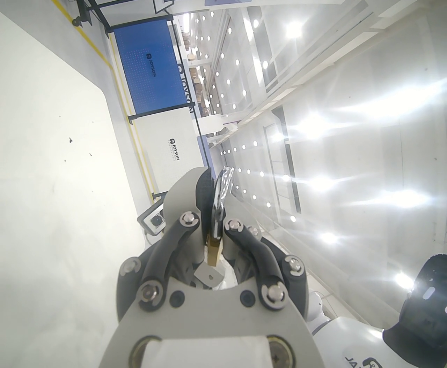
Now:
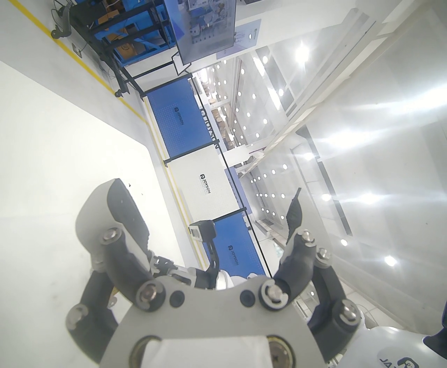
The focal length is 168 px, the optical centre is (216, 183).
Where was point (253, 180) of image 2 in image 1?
[222, 152]
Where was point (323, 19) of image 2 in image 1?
out of view
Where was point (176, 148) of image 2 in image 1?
[144, 103]
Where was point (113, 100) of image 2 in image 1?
[70, 30]
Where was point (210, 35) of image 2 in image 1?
out of view
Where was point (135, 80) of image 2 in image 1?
[101, 9]
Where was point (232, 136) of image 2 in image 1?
[207, 102]
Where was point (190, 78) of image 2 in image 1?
[169, 23]
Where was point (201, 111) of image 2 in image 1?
[178, 66]
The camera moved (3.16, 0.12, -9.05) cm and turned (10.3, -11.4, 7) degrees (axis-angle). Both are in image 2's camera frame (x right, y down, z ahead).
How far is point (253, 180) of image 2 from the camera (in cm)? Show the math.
In image 1: (222, 152)
Lens distortion: small
Corrected for the turn = (222, 152) rotated by (-10.3, 11.4, -7) degrees = (254, 180)
Parallax in x = 254 - 253 = 1 px, too small to triangulate
Estimated depth ~ 783.6 cm
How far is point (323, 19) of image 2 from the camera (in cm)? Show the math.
In image 1: out of view, so can't triangulate
Estimated depth ~ 313.5 cm
